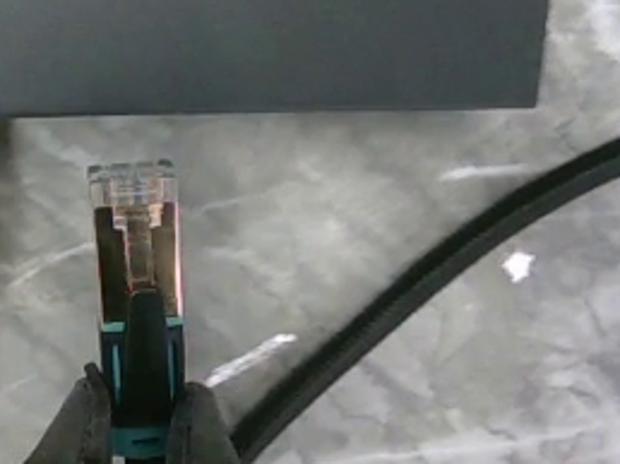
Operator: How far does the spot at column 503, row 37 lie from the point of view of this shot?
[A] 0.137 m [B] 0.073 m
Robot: A
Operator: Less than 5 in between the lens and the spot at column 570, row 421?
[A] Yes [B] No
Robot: B
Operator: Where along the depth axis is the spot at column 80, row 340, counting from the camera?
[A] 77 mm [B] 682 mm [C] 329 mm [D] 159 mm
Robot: D
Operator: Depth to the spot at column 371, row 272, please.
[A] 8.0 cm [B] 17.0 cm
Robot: B
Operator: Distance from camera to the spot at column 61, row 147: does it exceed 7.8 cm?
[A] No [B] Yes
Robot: B
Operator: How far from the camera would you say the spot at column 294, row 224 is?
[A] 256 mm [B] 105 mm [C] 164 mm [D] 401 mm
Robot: C
